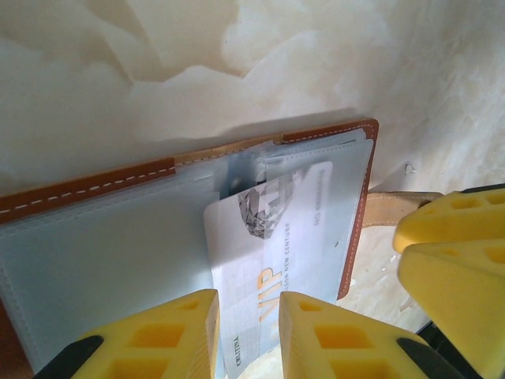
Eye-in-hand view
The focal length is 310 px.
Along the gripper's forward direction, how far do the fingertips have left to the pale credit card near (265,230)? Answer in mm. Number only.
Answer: 23
